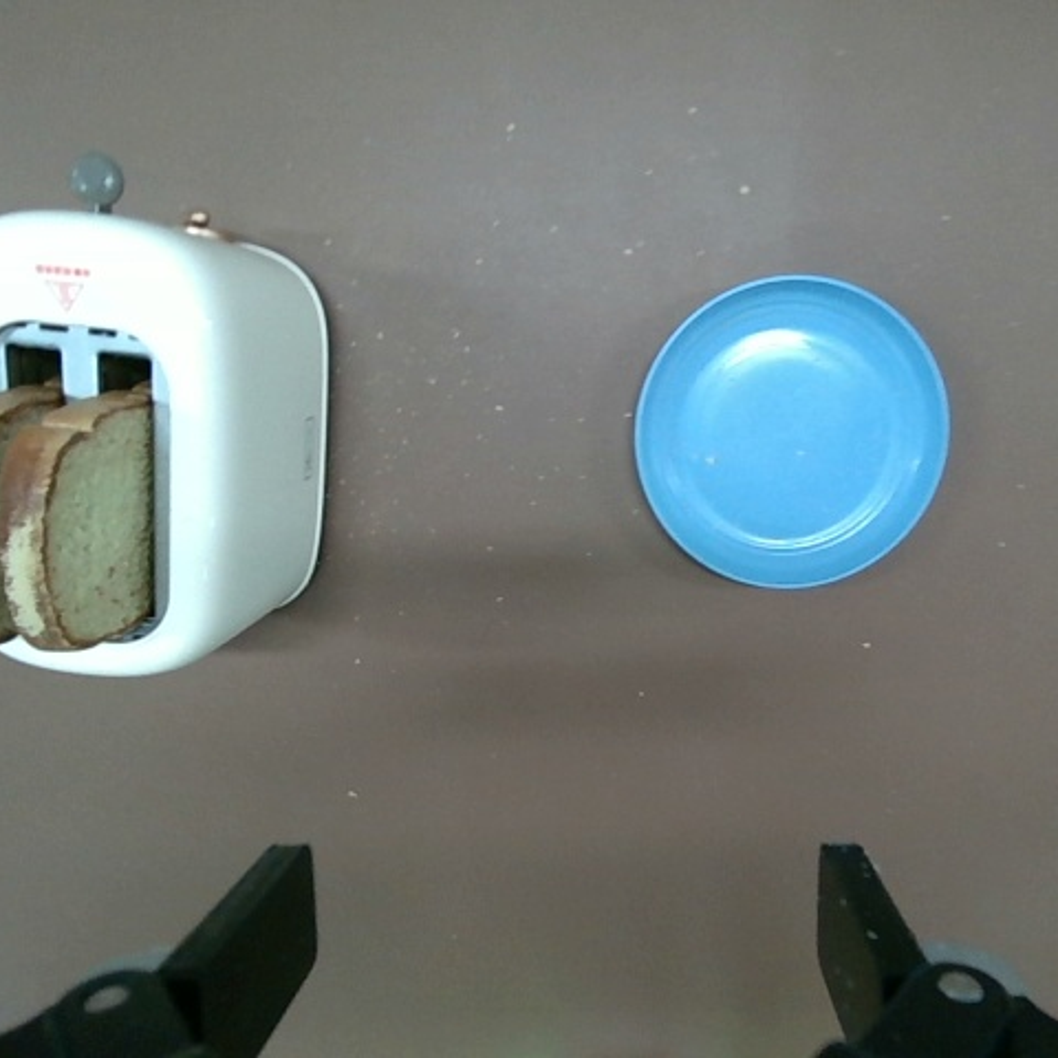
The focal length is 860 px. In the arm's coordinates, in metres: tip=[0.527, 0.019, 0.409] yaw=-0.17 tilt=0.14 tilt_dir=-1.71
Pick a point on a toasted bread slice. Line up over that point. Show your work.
Toasted bread slice: at (76, 479)
Spot straight below the gripper: (605, 489)
Gap right in the image: about -0.216 m
Gap up in the image: about 0.045 m
Image right, in the arm's axes = (cos(yaw), sin(yaw)) = (cos(-0.17), sin(-0.17)) = (0.986, -0.169)
Image up, in the arm's axes = (-sin(yaw), cos(yaw)) = (0.169, 0.986)
Move = gap right * image right + gap up * image up = -0.216 * (0.986, -0.169) + 0.045 * (0.169, 0.986) = (-0.205, 0.081) m
New position = tip + move = (0.527, 0.019) + (-0.205, 0.081) = (0.322, 0.100) m
Distance to move = sqrt((-0.205)^2 + 0.081^2) = 0.220 m
Lined up already (within 0.02 m)? 0.220 >= 0.02, so no
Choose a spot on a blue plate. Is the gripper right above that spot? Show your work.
Blue plate: at (790, 413)
Spot straight below the gripper: (605, 489)
Gap right in the image: about 0.120 m
Gap up in the image: about 0.049 m
Image right, in the arm's axes = (cos(yaw), sin(yaw)) = (cos(-0.17), sin(-0.17)) = (0.986, -0.169)
Image up, in the arm's axes = (-sin(yaw), cos(yaw)) = (0.169, 0.986)
Move = gap right * image right + gap up * image up = 0.120 * (0.986, -0.169) + 0.049 * (0.169, 0.986) = (0.127, 0.028) m
New position = tip + move = (0.527, 0.019) + (0.127, 0.028) = (0.654, 0.047) m
Distance to move = sqrt(0.127^2 + 0.028^2) = 0.130 m
Lined up (within 0.02 m)? 0.130 >= 0.02, so no
